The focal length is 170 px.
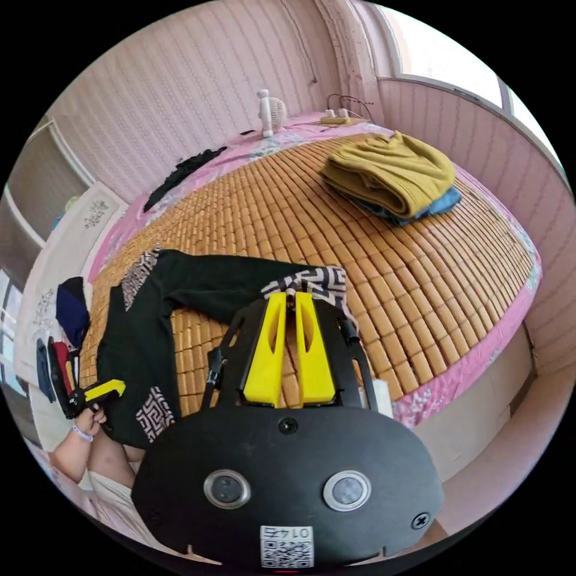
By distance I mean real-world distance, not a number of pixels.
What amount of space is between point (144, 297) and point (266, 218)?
1.431ft

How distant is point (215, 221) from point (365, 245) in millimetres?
435

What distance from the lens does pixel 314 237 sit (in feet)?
1.09

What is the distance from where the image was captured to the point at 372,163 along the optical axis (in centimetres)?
27.8

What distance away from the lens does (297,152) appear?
579 mm

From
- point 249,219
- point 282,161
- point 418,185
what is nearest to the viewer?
point 418,185

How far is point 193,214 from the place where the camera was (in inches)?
21.28

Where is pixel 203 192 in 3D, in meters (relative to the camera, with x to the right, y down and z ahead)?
(-0.383, -0.457, 0.619)

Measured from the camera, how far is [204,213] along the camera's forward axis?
51.1 centimetres

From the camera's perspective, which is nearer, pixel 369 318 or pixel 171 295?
pixel 369 318

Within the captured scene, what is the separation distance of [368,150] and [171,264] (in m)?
0.64

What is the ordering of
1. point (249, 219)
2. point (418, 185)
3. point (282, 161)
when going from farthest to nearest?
1. point (282, 161)
2. point (249, 219)
3. point (418, 185)

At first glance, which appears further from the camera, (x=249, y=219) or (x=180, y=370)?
(x=249, y=219)

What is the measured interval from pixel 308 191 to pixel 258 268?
274mm

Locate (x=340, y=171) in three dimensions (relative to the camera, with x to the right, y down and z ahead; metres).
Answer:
(0.127, -0.302, 0.338)

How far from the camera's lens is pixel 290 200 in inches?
16.32

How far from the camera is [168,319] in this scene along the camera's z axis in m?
0.34

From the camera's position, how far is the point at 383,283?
25.8 centimetres

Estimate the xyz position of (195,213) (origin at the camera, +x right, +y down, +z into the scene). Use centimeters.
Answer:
(-35.6, -30.6, 54.0)

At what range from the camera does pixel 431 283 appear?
0.761ft

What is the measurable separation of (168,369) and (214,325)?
0.15 metres

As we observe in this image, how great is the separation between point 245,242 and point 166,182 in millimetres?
1160

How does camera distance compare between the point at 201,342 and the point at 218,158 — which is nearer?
the point at 201,342
